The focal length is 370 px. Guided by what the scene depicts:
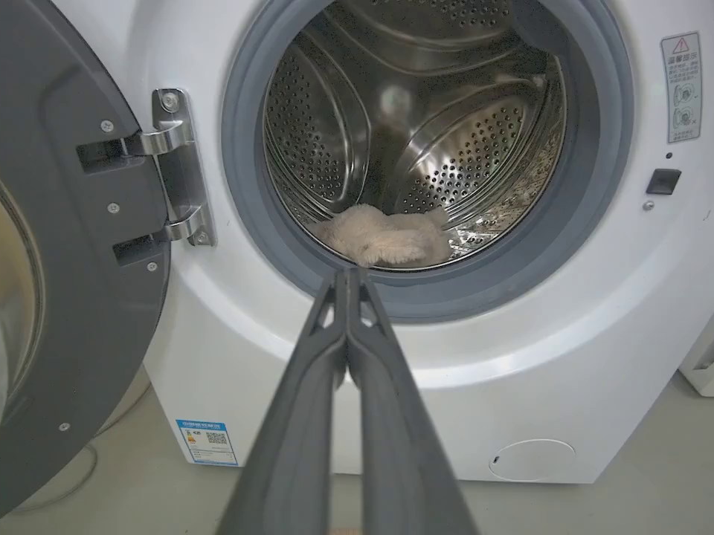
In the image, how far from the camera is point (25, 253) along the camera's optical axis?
9.03 inches

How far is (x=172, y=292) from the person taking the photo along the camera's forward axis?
0.370 metres

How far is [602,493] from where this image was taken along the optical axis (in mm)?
549

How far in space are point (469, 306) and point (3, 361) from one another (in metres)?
0.361

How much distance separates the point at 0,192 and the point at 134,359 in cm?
16.9

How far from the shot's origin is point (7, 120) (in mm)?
199

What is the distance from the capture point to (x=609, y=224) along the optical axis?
329mm

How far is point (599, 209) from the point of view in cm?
31.9

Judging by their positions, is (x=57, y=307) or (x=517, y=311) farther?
(x=517, y=311)

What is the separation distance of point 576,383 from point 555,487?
25.7 centimetres

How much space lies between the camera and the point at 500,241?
1.361 ft

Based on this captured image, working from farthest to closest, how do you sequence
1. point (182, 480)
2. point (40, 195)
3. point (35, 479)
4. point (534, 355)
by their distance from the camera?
point (182, 480) → point (534, 355) → point (35, 479) → point (40, 195)

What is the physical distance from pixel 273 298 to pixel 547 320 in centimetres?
29.5

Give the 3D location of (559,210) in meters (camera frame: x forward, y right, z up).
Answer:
(0.347, 0.192, 0.054)

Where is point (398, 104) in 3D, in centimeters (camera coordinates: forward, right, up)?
(59.2, 6.6, 26.7)

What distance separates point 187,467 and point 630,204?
68.4cm

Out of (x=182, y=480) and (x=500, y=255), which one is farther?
(x=182, y=480)

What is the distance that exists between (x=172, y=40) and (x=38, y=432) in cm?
32.5

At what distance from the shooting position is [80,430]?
1.021 feet

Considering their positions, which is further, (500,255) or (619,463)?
(619,463)

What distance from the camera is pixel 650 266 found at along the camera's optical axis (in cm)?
34.1

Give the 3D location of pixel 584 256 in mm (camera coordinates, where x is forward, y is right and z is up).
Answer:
(349, 217, 10)

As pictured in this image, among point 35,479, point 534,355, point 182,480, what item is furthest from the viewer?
point 182,480
